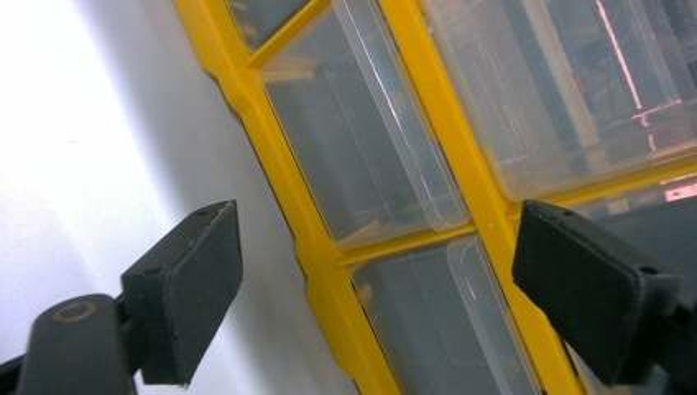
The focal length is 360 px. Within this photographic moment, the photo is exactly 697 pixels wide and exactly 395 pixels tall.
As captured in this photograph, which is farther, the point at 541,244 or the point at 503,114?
the point at 503,114

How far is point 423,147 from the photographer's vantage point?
15.0 cm

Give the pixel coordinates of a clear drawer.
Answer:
(370, 155)

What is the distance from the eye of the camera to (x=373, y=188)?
0.18 m

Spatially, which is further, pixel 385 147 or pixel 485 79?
pixel 385 147

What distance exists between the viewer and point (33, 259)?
12.4cm

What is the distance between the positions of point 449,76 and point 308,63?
0.07 metres

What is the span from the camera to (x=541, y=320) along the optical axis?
142 millimetres

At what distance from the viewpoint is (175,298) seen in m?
0.07

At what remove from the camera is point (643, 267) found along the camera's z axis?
0.06 m

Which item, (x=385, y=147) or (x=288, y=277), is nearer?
(x=385, y=147)

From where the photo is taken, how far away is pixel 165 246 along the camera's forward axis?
0.07 m

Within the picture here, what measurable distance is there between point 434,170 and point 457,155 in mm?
11

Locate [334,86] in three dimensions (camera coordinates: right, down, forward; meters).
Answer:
(-0.006, -0.055, 0.176)

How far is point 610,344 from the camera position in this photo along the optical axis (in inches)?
2.62

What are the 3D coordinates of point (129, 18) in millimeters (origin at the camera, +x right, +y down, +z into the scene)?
(-110, -90, 178)

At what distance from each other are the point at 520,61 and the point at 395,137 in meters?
0.05

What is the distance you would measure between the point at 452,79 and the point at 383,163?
49 millimetres
